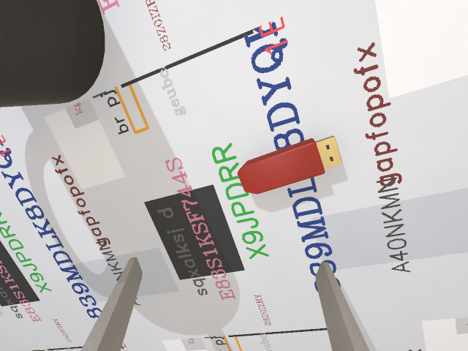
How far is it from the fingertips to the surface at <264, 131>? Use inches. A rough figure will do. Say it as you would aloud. Three inches.
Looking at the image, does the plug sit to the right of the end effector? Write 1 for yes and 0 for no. 1
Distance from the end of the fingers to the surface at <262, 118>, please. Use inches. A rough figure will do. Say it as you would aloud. Three inches.
